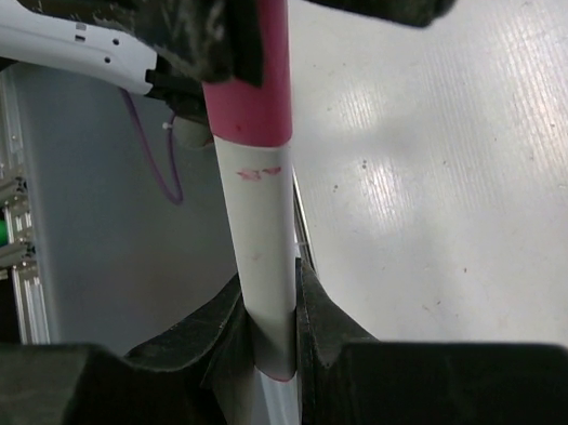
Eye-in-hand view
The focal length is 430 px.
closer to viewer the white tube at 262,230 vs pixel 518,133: white tube at 262,230
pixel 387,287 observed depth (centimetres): 45
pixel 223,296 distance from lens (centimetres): 11
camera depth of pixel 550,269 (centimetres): 38
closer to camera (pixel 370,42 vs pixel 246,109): pixel 246,109
